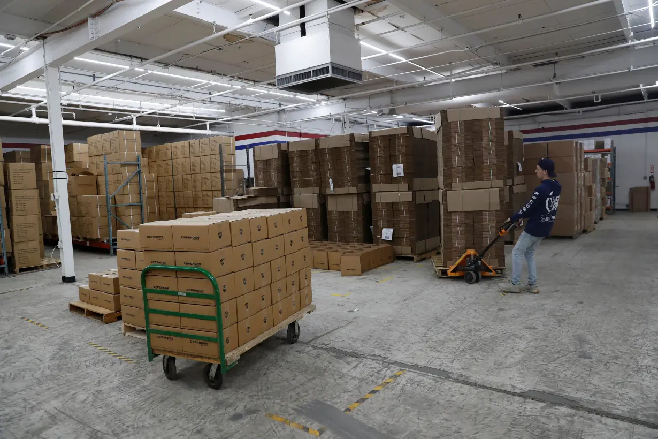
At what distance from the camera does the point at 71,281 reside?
8.02 metres

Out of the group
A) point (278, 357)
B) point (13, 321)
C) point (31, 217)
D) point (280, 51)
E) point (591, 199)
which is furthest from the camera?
point (591, 199)

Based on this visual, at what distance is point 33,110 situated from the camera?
12.2 meters

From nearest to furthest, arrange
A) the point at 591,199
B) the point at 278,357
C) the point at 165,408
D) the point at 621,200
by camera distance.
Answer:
the point at 165,408 < the point at 278,357 < the point at 591,199 < the point at 621,200

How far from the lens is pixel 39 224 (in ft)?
31.5

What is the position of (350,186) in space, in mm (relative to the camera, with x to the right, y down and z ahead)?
(439, -684, 8742)

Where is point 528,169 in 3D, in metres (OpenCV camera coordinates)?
(4.96, -1.24, 10.47)

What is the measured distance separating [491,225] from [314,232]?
13.6ft

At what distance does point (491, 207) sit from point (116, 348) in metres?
5.40

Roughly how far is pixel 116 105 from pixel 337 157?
8.57 m

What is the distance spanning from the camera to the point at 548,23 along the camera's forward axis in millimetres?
9016

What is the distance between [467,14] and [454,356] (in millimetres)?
6931

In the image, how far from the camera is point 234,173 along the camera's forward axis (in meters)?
12.4

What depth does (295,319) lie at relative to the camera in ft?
14.0

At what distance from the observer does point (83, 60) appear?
9.72 meters

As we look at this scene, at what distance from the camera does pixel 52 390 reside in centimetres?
361

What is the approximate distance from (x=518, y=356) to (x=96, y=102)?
13.5 meters

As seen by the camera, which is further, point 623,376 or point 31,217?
point 31,217

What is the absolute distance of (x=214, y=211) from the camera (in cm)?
809

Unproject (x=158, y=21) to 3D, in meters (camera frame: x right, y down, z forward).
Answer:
(-3.10, -3.58, 7.62)

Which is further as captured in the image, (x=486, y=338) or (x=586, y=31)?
(x=586, y=31)

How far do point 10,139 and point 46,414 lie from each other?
17635 millimetres

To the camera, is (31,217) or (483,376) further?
(31,217)
